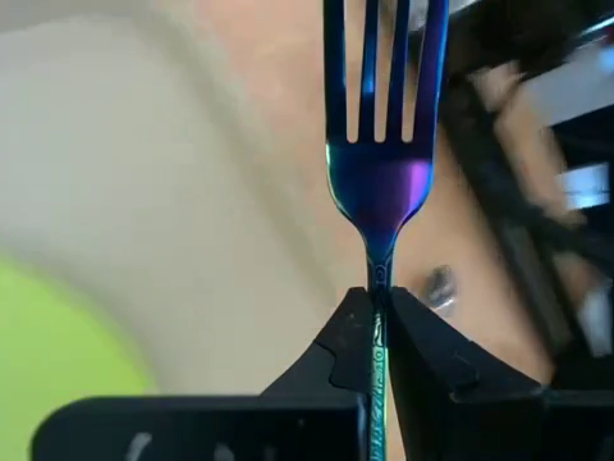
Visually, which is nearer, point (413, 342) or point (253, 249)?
point (413, 342)

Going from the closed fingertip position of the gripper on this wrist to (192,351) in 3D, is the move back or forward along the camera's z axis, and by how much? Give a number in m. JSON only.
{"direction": "forward", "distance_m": 0.134}

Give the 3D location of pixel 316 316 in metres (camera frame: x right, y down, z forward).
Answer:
(0.007, 0.059, 0.285)

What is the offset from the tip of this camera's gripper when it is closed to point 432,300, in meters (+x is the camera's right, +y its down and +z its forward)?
(0.090, 0.040, 0.240)

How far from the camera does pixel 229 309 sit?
256mm

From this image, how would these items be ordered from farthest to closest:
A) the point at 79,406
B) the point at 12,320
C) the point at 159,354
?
the point at 159,354 > the point at 12,320 > the point at 79,406

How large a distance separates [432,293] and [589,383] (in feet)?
0.775

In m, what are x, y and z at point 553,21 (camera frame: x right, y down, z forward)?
(0.165, -0.140, 0.263)

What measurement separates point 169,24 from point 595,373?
20.05 inches

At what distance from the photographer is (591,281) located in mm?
461

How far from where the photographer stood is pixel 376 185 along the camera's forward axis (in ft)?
0.317

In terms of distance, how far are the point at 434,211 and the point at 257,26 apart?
203mm

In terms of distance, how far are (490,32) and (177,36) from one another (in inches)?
8.96

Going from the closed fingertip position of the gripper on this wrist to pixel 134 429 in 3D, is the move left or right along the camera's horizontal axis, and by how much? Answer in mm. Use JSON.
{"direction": "left", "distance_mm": 34}

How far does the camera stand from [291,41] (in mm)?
299

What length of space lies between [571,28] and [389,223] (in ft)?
0.843

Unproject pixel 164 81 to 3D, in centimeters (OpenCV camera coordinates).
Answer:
(-8.3, -8.7, 25.0)

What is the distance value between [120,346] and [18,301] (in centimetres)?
5.1

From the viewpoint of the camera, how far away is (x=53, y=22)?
0.223m

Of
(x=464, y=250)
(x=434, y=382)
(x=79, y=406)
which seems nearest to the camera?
(x=79, y=406)

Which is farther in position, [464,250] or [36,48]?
[464,250]

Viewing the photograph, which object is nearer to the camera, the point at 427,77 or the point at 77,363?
the point at 427,77

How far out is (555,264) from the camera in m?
0.420

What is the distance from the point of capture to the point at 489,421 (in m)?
0.042

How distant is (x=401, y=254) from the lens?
334mm

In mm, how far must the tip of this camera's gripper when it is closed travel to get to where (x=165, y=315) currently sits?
164

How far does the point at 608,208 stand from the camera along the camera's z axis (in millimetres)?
464
